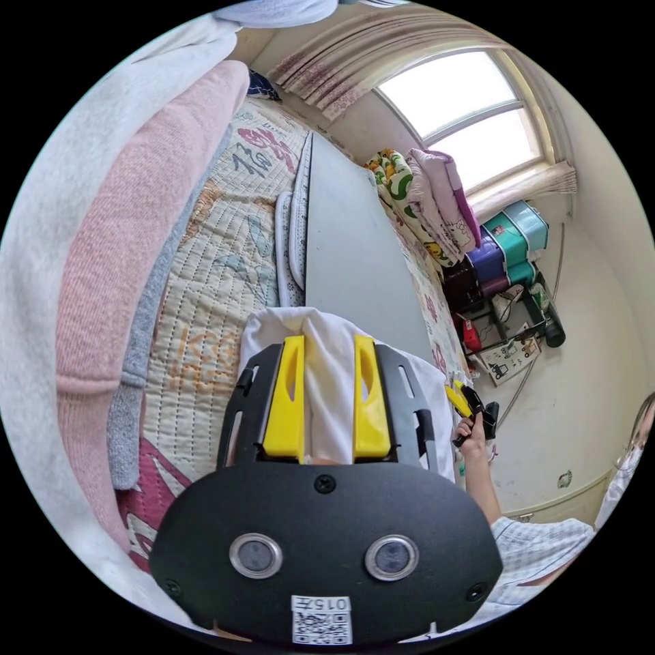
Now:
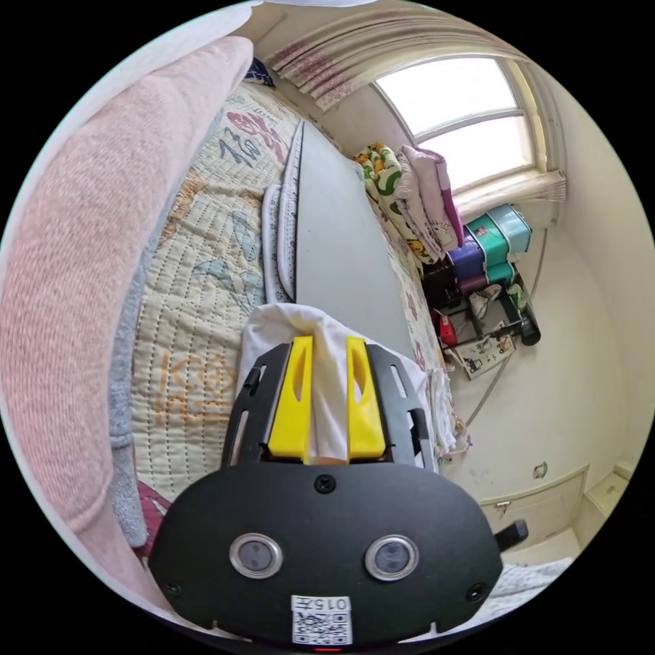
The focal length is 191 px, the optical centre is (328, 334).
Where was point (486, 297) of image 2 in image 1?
[508, 299]
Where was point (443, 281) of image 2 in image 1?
[465, 284]
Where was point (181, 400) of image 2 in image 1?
[195, 368]
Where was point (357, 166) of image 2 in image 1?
[369, 173]
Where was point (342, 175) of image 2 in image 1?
[353, 182]
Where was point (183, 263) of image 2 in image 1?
[205, 257]
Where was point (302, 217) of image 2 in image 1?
[312, 220]
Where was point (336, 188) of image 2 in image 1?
[347, 194]
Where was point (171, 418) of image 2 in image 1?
[184, 384]
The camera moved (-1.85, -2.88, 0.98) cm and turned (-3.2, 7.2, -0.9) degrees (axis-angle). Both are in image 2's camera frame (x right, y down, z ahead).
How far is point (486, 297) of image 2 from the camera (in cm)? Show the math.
Same point in image 1: (508, 299)
Lens distortion: too large to triangulate
Depth by eye ≈ 162.7 cm
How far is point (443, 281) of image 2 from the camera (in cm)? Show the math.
Same point in image 1: (465, 284)
Lens distortion: too large to triangulate
Depth by eye ≈ 170.7 cm
